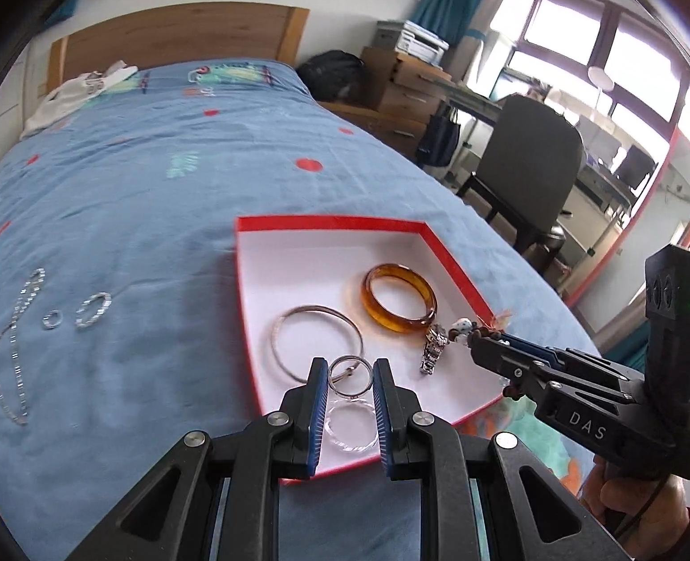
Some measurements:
| the dark chair at pixel 531,170 or the red-rimmed white box at pixel 326,223 nearer camera | the red-rimmed white box |
| the bedspread at pixel 165,214 depth beyond point 490,396 | 1.8 inches |
| point-to-point distance the red-rimmed white box at pixel 326,223–the bedspread at pixel 165,214 | 7.0 inches |
| distance from camera to point 147,415 | 4.8 inches |
| front-most of point 325,65, point 152,434 | point 152,434 |
| nearest to cam (point 265,396|point 348,114) | point 265,396 |
| point 149,414 distance from lens | 4.8 inches |
